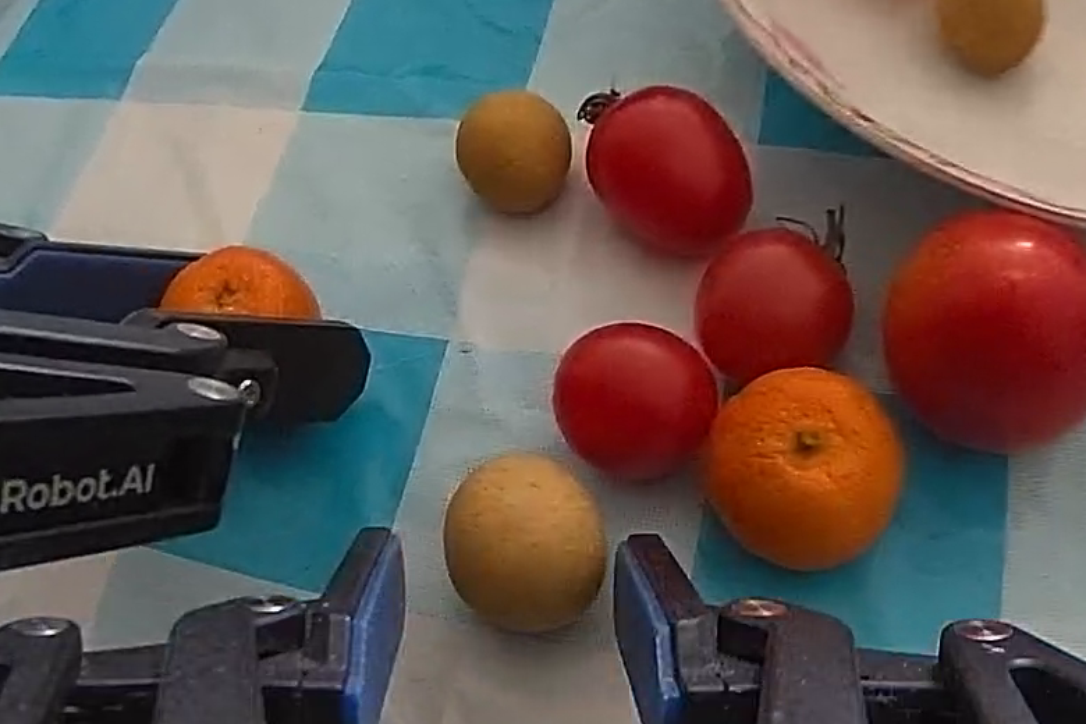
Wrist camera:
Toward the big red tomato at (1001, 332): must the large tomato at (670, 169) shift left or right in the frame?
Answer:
right
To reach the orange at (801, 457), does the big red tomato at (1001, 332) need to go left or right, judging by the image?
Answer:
left
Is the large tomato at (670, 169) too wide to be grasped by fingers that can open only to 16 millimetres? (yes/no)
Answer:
yes
